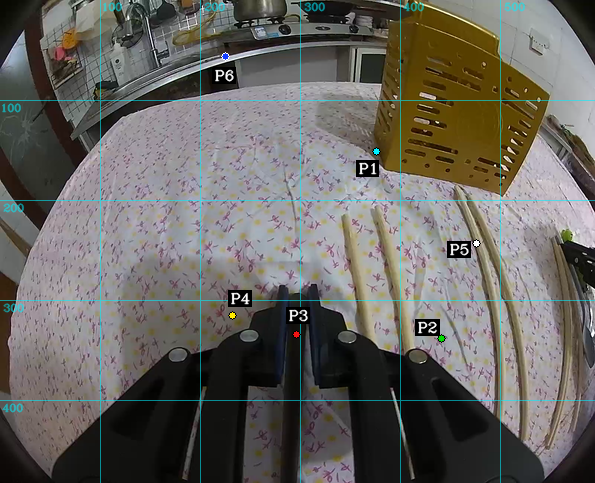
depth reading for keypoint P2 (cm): 10.4
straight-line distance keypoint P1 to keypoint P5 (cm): 12.2
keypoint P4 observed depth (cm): 11.7
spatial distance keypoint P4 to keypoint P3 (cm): 3.6
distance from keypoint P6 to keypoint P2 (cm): 89.1
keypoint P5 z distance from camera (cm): 13.7
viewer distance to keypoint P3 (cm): 10.7
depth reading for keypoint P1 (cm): 19.7
